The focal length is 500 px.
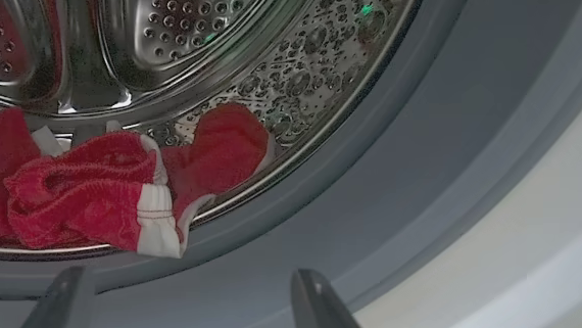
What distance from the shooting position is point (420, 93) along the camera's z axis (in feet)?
0.591

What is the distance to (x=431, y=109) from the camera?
7.06 inches

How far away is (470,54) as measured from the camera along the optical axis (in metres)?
0.168

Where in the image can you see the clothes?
(79, 200)

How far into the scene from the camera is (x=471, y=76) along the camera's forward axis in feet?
0.557

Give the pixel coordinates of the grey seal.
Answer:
(445, 149)

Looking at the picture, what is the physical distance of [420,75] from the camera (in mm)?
180

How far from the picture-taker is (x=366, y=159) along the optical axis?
0.633 feet
